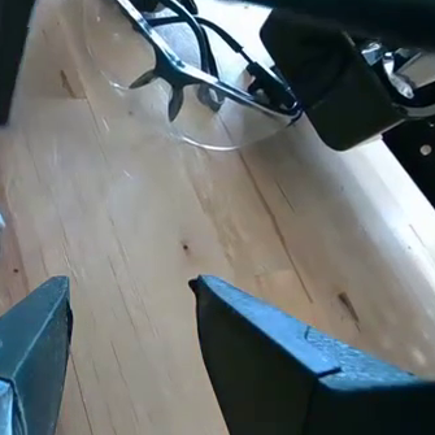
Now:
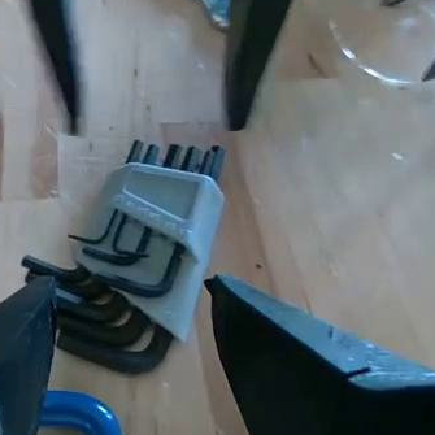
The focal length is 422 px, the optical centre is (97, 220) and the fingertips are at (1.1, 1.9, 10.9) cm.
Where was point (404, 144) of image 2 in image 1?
[131, 164]
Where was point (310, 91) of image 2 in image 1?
[62, 109]
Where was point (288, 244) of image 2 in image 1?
[42, 252]
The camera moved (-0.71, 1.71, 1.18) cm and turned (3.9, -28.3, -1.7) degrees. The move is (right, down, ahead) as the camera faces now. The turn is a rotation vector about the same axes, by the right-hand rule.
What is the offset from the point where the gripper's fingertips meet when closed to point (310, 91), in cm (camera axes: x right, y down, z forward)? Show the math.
Match in image 1: (62, 109)
Lens distortion: small
With the camera's turn undone = (62, 109) rotated by (-3.9, 28.3, 1.7) degrees = (283, 134)
Shift in y = 134 - 91 = 43 px
Pixels from centre = 134 - 220 = -86 px
Depth = (focal length * move down - pixels from centre * move ahead) / shift = (422 * 1.71 - (-86) * 1.18) / 43 = (721.62 - (-101.48)) / 43 = 823.1 / 43 = 19.1 cm
Right of the camera ~ 9.8 cm
Down from the camera ~ -5.9 cm
From the fingertips = (right, down, depth) - fingertips = (9.8, -5.9, 19.1) - (1.1, 1.9, 10.9) = (8.7, -7.8, 8.2) cm
Between the fingers? no
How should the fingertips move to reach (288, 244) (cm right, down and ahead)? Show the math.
Match in image 1: (42, 252)
Lens distortion: small
With the camera's turn undone = (42, 252) rotated by (-3.9, 28.3, 1.7) degrees = (257, 286)
Shift in y = 286 - 244 = 42 px
Pixels from centre = 286 - 220 = 66 px
Depth = (focal length * move down - pixels from centre * move ahead) / shift = (422 * 1.71 - 66 * 1.18) / 42 = (721.62 - 77.88) / 42 = 643.74 / 42 = 15.3 cm
Right of the camera = (x - centre x) * depth / focal length = (288 - 97) * 15.3 / 422 = 6.9 cm
Down from the camera = (y - centre y) * depth / focal length = (244 - 220) * 15.3 / 422 = 0.9 cm
From the fingertips = (right, down, depth) - fingertips = (6.9, 0.9, 15.3) - (1.1, 1.9, 10.9) = (5.8, -1.0, 4.4) cm
Between the fingers? no
